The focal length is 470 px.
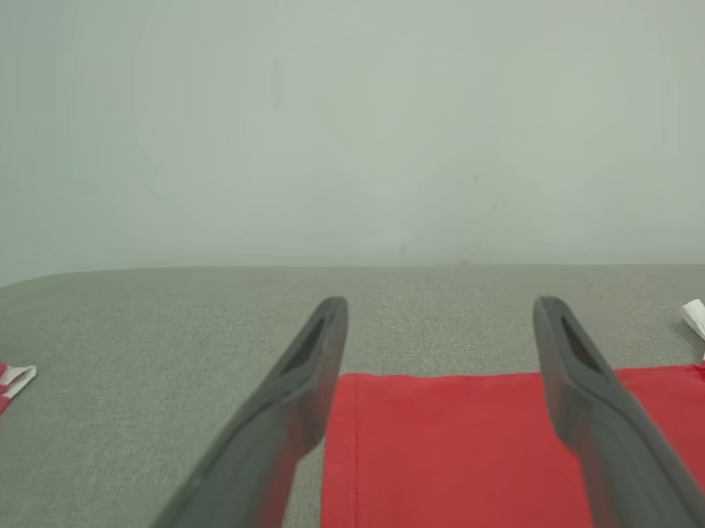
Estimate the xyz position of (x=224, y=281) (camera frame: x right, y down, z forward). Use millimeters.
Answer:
(-106, 14, 425)

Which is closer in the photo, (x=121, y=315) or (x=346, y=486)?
(x=346, y=486)

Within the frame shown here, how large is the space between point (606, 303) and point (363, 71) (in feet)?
1.140

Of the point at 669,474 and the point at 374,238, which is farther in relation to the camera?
the point at 374,238

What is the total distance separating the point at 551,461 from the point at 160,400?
0.228m

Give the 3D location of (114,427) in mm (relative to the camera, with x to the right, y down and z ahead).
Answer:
(-131, 91, 285)

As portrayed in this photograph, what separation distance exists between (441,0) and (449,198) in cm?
22.4

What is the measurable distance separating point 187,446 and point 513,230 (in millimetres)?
480

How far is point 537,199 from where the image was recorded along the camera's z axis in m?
0.588

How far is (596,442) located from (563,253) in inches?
24.58

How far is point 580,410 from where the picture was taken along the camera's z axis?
7.0cm

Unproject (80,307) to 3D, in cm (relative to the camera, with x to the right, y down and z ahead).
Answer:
(-20.7, 3.3, 39.9)

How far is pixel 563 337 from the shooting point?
82 mm

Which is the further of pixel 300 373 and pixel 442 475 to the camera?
pixel 442 475

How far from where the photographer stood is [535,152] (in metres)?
0.556

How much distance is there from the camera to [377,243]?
61.8 centimetres

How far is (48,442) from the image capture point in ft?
0.916

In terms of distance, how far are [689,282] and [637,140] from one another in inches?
8.58

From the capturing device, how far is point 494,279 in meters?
0.420

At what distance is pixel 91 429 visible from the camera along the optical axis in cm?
28.5

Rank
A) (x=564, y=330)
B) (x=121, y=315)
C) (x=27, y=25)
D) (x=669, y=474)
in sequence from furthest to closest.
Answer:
(x=27, y=25), (x=121, y=315), (x=564, y=330), (x=669, y=474)

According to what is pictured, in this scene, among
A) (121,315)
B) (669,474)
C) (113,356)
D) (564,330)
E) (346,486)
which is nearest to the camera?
(669,474)

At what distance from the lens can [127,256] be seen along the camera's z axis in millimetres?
622
